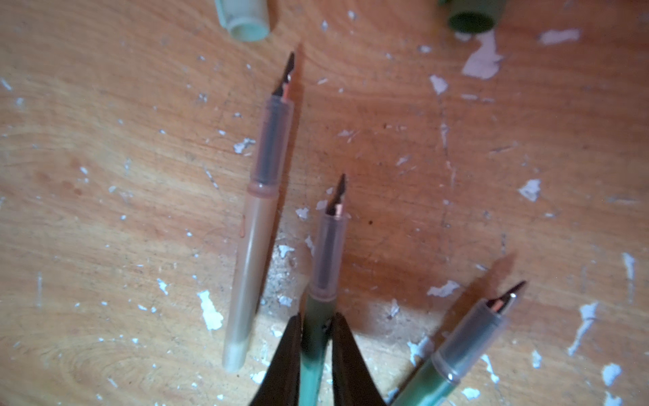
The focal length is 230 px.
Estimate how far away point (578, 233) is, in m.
0.079
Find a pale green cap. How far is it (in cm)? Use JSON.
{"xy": [242, 14], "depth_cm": 6.7}
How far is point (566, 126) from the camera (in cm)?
7.2
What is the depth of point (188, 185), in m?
0.093
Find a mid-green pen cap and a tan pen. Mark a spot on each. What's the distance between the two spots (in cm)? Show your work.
Mid-green pen cap: at (474, 16), depth ≈ 6.3 cm
Tan pen: at (262, 193), depth ≈ 8.0 cm
Difference across the image ≈ 7.8 cm
Depth difference = 8.0 − 6.3 = 1.7 cm
Total distance = √(difference across the image² + depth difference²) = √(7.8² + 1.7²) = 8.0 cm
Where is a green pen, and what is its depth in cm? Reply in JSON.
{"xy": [445, 368], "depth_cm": 8.8}
